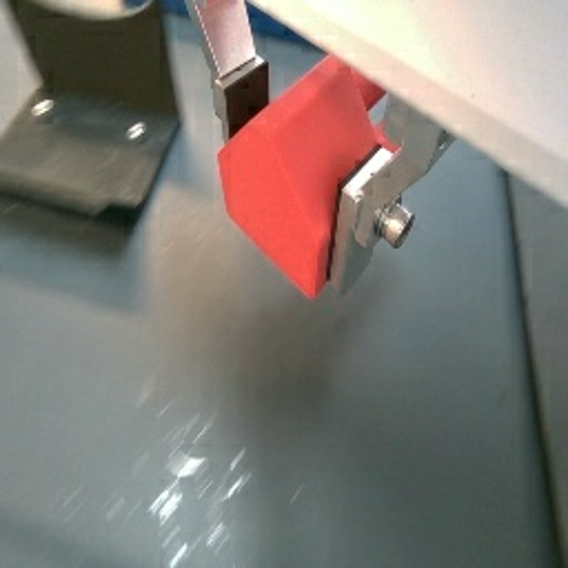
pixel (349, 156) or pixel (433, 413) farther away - pixel (433, 413)
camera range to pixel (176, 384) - 18.7 cm
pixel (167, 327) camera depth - 20.1 cm
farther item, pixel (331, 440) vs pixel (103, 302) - pixel (103, 302)
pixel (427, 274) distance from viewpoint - 22.3 cm
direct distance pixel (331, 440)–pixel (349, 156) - 10.9 cm
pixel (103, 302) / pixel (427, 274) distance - 20.2 cm
